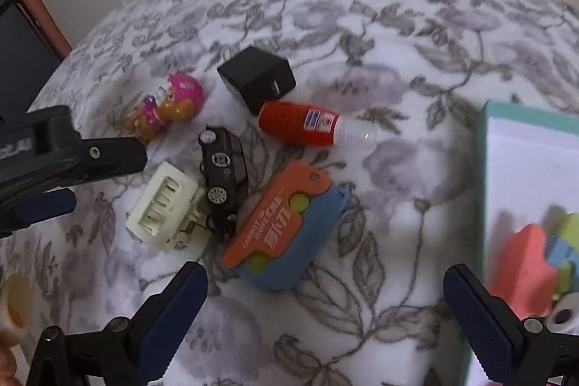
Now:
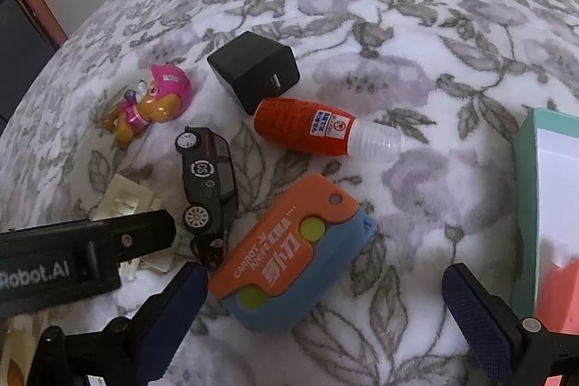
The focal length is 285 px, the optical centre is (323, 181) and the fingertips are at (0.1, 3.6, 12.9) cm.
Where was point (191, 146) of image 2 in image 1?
[211, 141]
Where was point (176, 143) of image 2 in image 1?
[199, 139]
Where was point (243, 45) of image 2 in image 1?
[248, 58]
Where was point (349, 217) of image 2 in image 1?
[325, 190]
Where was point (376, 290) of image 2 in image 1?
[358, 251]
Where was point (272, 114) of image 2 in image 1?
[273, 114]
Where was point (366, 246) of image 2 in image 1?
[349, 216]
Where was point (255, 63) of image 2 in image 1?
[259, 73]
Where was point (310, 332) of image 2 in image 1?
[305, 286]
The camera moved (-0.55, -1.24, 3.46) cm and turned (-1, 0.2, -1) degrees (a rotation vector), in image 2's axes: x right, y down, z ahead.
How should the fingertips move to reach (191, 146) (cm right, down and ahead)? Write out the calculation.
Match in image 1: (211, 141)
Lens distortion: too large to triangulate
Estimated depth ~ 12.8 cm
Right of the camera ~ -6.5 cm
Down from the camera ~ -1.7 cm
Offset = (right, down, depth) - fingertips = (-6.5, -1.7, 12.8) - (0.1, 3.6, 12.9) = (-6.6, -5.3, -0.1) cm
Between the fingers? no
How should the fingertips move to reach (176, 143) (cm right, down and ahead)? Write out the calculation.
Match in image 1: (199, 139)
Lens distortion: too large to triangulate
Estimated depth ~ 13.0 cm
Right of the camera ~ -7.5 cm
Down from the camera ~ -1.9 cm
Offset = (right, down, depth) - fingertips = (-7.5, -1.9, 13.0) - (0.1, 3.6, 12.9) = (-7.6, -5.5, 0.1) cm
Between the fingers? no
